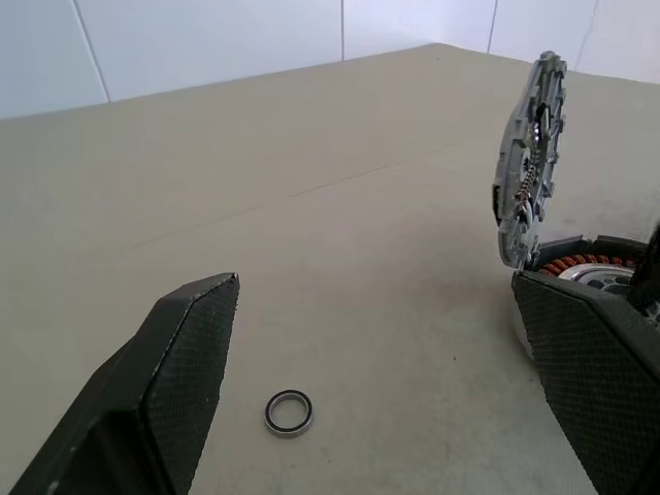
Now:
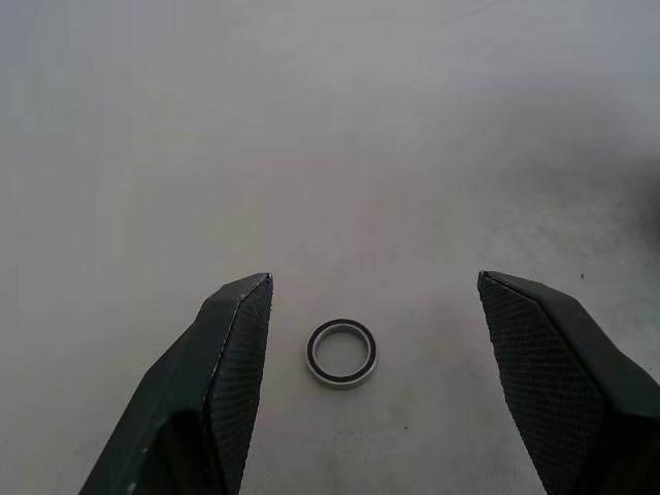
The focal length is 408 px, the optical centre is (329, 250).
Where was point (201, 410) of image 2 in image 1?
on the gripper
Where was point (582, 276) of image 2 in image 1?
[457, 367]
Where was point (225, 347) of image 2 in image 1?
on the gripper
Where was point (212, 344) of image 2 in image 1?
on the gripper
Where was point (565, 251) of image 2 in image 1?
[448, 348]
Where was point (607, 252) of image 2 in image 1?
[477, 349]
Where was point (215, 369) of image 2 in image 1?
on the gripper
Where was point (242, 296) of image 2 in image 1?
on the gripper
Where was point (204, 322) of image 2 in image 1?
on the gripper
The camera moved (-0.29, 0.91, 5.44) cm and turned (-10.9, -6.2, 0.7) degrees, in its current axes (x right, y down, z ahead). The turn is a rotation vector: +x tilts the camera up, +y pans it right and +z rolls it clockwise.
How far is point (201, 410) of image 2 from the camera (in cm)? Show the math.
In image 1: it moves with the camera, so can't triangulate
Estimated depth ~ 5.8 cm
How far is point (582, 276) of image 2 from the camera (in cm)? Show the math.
In image 1: (457, 367)
Lens distortion: small
Corrected for the turn = (457, 367) rotated by (10.9, 6.2, -0.7) degrees = (503, 288)
Parallax in x = 503 - 582 = -79 px
Pixels from centre = 503 - 329 = 174 px
Depth = (focal length * move right - pixels from centre * move ahead) / parallax = (408 * (-0.29) - 174 * 5.44) / (-79) = (-118.32 - 946.56) / (-79) = -1064.88 / (-79) = 13.5 cm
